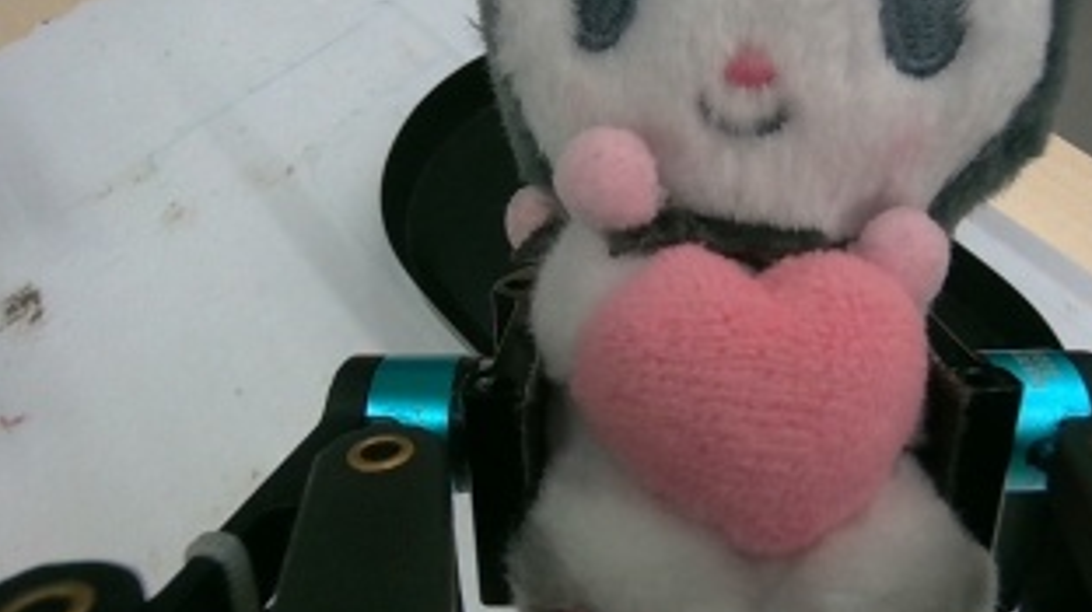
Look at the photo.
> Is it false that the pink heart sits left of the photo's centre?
yes
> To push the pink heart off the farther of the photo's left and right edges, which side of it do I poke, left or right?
right
